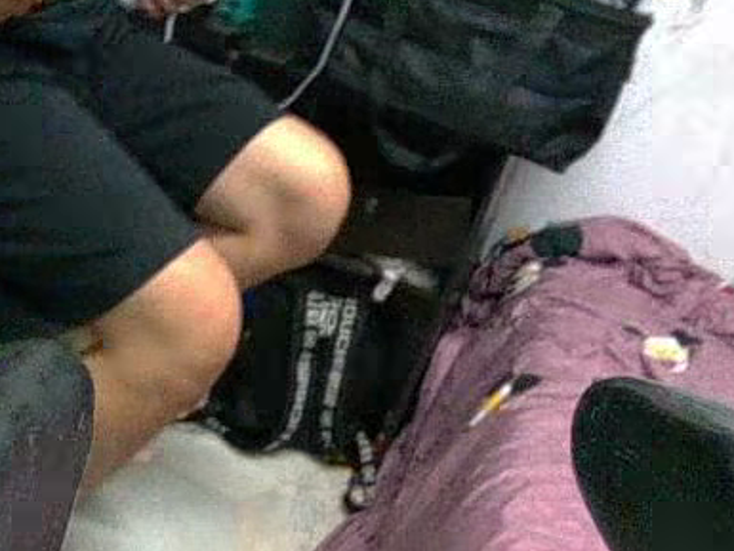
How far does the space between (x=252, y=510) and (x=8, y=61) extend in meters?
0.786

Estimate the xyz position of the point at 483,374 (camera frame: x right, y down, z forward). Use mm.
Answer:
(170, 149, 1164)

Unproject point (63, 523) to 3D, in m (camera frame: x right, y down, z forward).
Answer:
(-0.036, 0.030, 0.087)

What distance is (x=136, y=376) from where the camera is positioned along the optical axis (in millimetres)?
694

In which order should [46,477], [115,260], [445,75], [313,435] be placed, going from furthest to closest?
[313,435] → [445,75] → [115,260] → [46,477]

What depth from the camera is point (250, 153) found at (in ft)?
2.689

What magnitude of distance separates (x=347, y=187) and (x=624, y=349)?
0.540 m

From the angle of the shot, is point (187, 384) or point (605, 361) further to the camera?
point (605, 361)

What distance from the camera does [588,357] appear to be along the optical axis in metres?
1.104

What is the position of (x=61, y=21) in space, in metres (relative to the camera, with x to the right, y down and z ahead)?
(-0.301, -0.250, 0.765)

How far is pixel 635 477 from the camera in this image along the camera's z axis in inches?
3.57

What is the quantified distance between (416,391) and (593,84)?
0.555 metres

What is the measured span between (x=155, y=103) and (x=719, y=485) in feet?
2.652

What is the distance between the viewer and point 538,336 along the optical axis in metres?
1.170

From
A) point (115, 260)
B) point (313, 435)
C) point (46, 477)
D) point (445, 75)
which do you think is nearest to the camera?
point (46, 477)

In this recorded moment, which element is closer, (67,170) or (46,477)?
(46,477)

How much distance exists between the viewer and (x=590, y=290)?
4.359 ft

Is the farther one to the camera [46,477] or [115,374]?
[115,374]

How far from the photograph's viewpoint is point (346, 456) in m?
1.350

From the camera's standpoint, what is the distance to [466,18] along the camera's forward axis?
105.0cm

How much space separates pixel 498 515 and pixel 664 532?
0.715m

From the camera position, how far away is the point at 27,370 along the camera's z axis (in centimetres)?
8.2

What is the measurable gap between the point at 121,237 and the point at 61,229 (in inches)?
2.09
